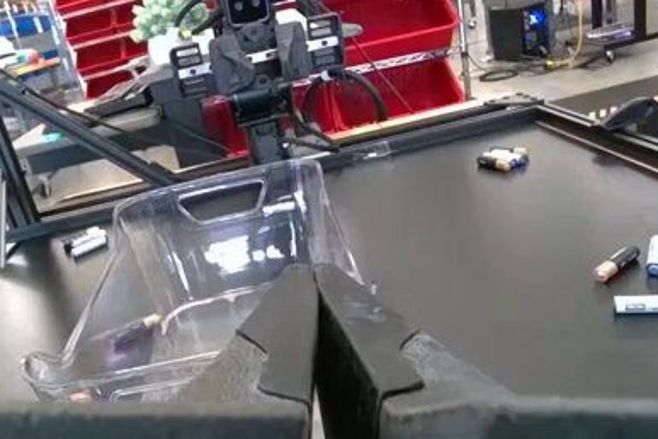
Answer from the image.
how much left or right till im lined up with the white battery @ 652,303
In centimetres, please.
About 24.5 cm right, I think.
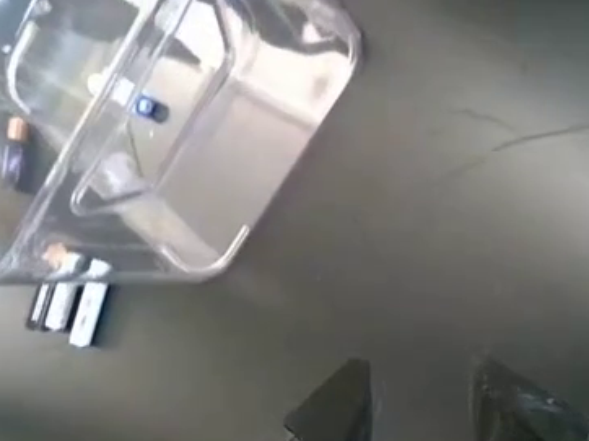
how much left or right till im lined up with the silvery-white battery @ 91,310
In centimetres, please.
About 15.7 cm left, I think.
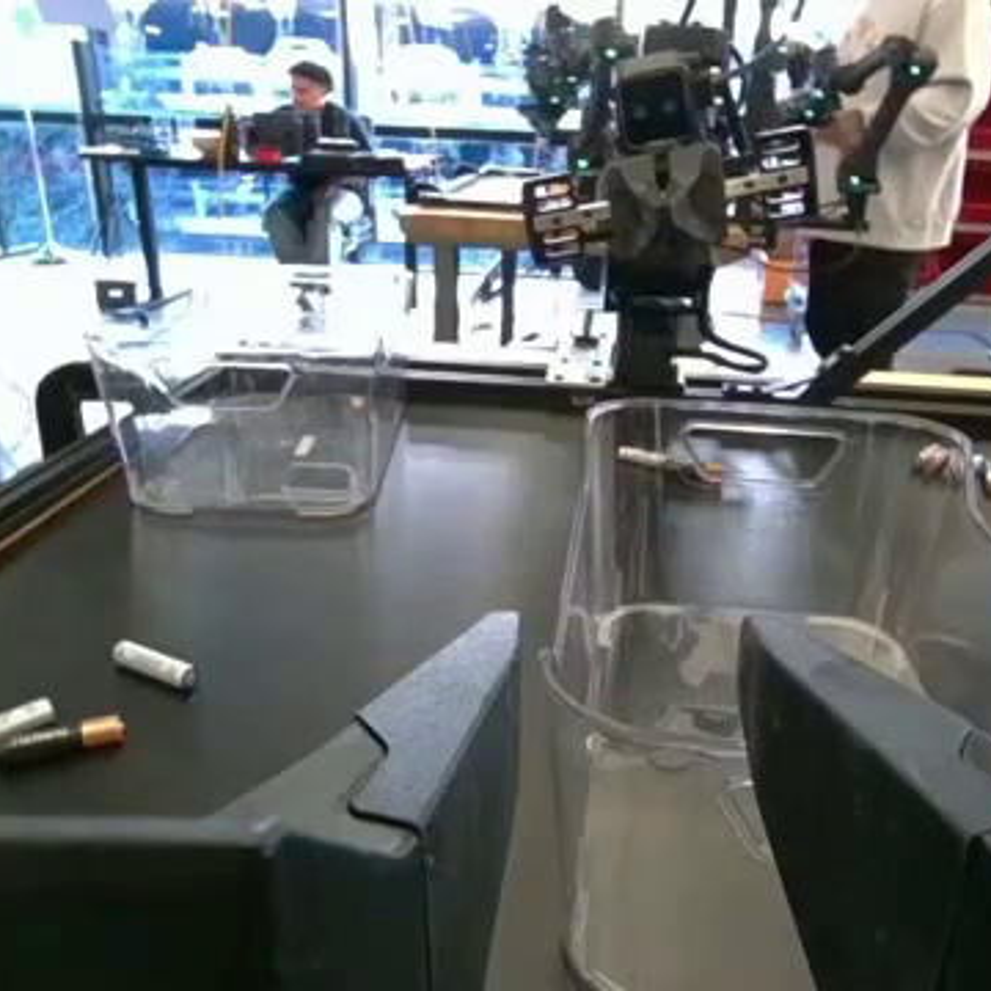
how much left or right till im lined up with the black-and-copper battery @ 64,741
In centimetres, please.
About 19.5 cm left, I think.
